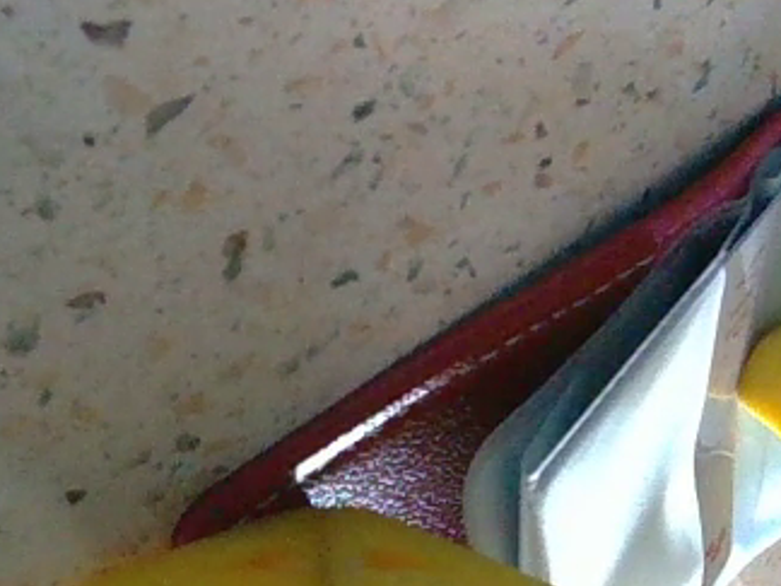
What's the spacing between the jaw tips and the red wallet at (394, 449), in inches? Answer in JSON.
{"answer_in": 0.5}
